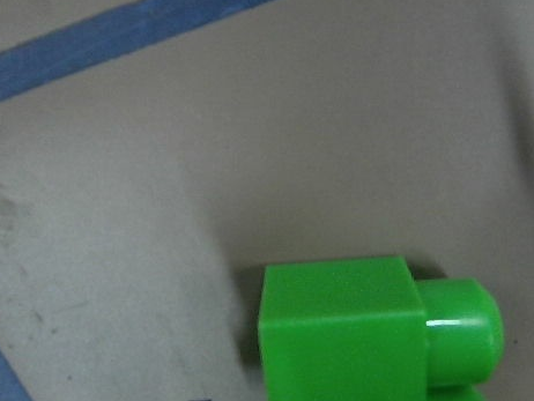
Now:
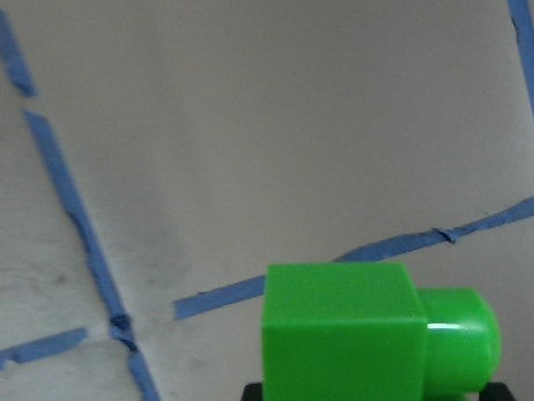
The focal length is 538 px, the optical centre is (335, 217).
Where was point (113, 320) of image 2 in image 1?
out of view
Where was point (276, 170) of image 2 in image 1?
out of view
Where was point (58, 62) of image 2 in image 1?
out of view
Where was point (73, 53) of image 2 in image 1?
out of view
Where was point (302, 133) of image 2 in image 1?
out of view
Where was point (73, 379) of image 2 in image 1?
out of view
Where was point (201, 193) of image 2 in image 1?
out of view
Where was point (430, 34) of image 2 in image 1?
out of view
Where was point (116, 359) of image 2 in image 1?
out of view
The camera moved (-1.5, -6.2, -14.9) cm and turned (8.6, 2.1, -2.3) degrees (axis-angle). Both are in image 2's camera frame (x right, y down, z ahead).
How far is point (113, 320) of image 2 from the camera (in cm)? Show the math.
Same point in image 1: out of view, so can't triangulate
Depth ≈ 27.6 cm
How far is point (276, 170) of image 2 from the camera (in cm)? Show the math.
Same point in image 1: out of view, so can't triangulate
Depth ≈ 26.9 cm
